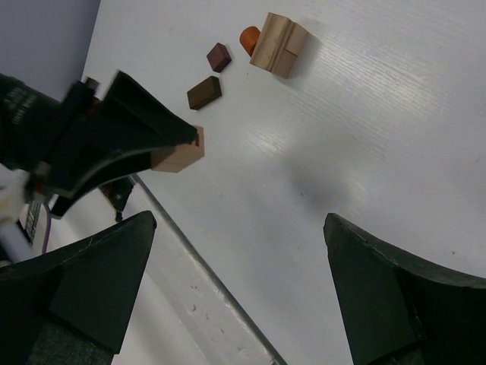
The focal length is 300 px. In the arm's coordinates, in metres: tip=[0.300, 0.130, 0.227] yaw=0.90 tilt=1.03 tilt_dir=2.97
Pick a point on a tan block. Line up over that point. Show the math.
Tan block: pixel (279, 34)
Where the gripper would land: (372, 195)
Error right in the image ≈ -0.086 m
Error up in the image ≈ 0.178 m
Image right, in the arm's axes = (cos(yaw), sin(yaw)) = (cos(0.90), sin(0.90)) = (0.622, 0.783)
Image up, in the arm's axes = (-sin(yaw), cos(yaw)) = (-0.783, 0.622)
Move = error right × image right + error up × image up = -0.086 × (0.622, 0.783) + 0.178 × (-0.783, 0.622) = (-0.193, 0.043) m
Target = tip + move = (0.300, 0.130) + (-0.193, 0.043) = (0.107, 0.173) m
Length of the move = √((-0.193)² + 0.043²) = 0.198 m
Lined up to begin with (within 0.02 m)? 0.198 ≥ 0.02, so no
